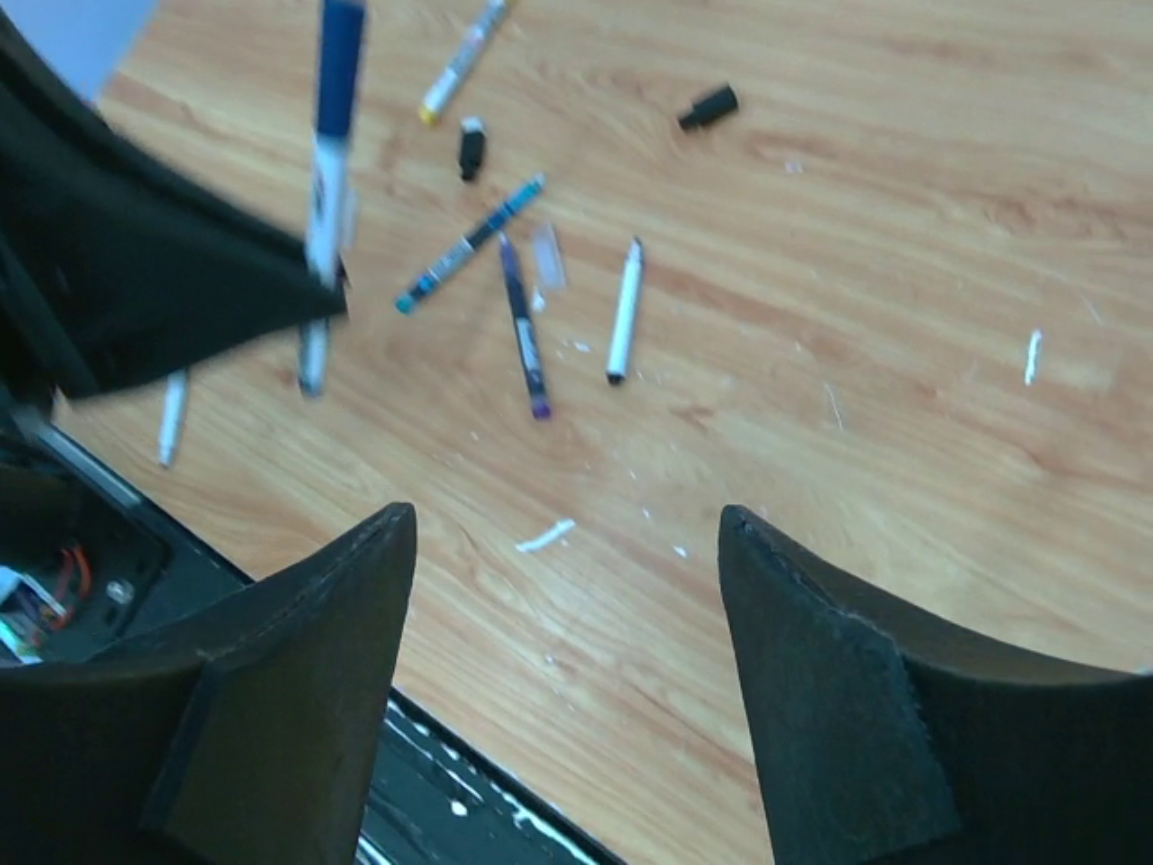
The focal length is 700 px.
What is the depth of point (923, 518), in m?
0.319
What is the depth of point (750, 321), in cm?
36.8
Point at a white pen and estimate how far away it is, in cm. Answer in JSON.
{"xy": [635, 265], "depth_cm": 39.0}
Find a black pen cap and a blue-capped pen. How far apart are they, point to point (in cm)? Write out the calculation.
Black pen cap: pixel (717, 103), depth ≈ 39.6 cm
Blue-capped pen: pixel (334, 80), depth ≈ 19.0 cm
Gap in the image plane ≈ 17.3 cm
Depth gap = 39.6 − 19.0 = 20.6 cm
Total distance = √(gap in the image plane² + depth gap²) = √(17.3² + 20.6²) = 26.9 cm
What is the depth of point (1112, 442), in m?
0.304
